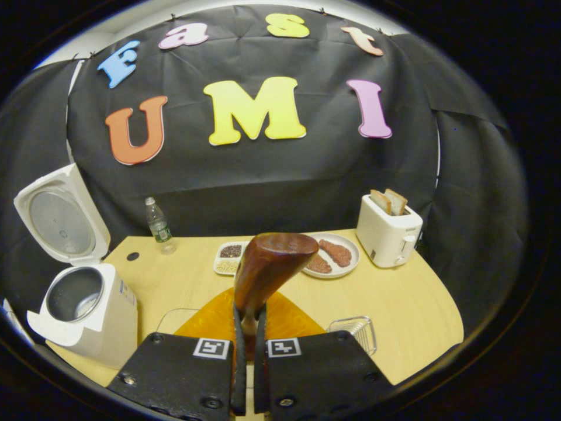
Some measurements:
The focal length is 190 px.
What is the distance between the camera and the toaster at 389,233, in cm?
42.6

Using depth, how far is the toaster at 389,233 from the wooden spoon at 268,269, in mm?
457

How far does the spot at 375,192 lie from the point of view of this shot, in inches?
21.1

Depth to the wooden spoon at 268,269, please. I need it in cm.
7.5

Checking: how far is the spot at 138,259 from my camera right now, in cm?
51.0

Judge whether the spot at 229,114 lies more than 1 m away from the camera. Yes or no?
no

